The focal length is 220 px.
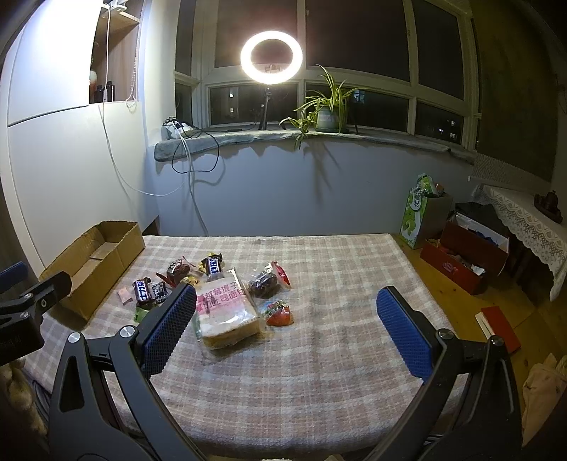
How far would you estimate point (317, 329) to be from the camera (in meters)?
0.281

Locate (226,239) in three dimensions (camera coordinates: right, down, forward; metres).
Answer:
(-0.134, 0.033, 0.492)

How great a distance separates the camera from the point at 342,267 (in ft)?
1.321

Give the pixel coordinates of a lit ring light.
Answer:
[271,57]

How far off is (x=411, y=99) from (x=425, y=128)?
0.878ft

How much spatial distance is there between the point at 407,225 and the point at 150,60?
1382 mm

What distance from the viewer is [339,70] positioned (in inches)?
46.47

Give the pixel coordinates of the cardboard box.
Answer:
(106,262)

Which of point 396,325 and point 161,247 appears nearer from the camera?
point 396,325

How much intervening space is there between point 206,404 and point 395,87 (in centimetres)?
185.2

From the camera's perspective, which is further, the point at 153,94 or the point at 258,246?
the point at 153,94

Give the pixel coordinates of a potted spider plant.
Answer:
[327, 106]

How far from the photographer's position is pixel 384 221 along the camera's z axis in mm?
959

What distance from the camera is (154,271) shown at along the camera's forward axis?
37.9 cm

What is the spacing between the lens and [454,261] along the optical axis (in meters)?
0.631

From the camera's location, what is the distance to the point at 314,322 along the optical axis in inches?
11.48

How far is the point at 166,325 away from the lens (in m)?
0.070

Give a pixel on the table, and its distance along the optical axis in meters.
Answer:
[336,354], 0.241 meters

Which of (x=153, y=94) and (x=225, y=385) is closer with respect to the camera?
(x=225, y=385)

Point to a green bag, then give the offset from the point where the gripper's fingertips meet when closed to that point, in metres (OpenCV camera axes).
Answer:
(416, 212), offset (0.563, -0.087, 0.683)

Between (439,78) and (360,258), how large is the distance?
180.0cm

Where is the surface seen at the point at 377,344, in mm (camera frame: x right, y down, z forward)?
(127, 164, 249)
